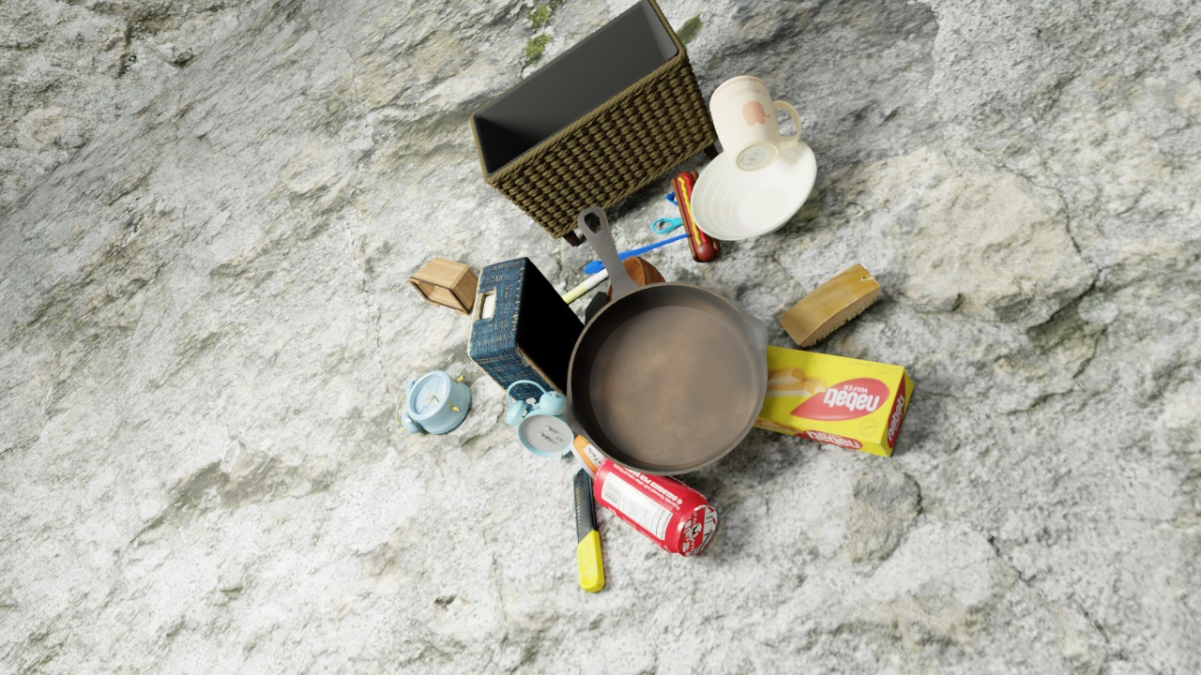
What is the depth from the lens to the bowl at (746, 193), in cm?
115.8
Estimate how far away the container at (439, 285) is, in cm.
140.2
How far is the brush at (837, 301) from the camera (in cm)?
102.1
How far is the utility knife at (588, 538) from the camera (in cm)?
104.8
